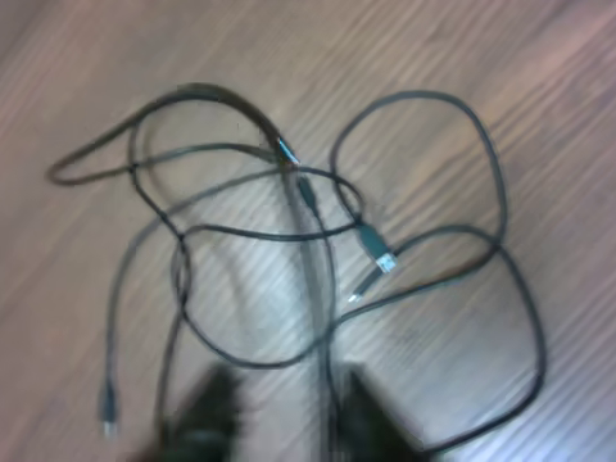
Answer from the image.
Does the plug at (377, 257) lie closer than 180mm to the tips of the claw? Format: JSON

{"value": false}

